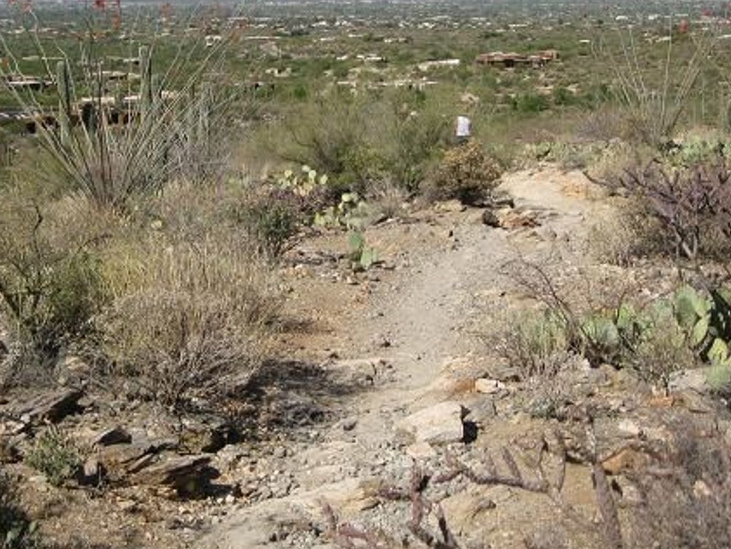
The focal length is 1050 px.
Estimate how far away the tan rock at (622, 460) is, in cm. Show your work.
Edges: (603, 469), (644, 452)
True size: about 17.0 cm
Apparent size = sqrt((644 - 603)^2 + (469 - 452)^2) = 44 px
Distance from the camera = focal length * true size / apparent size = 1050 * 17.0 / 44 = 405.7 cm
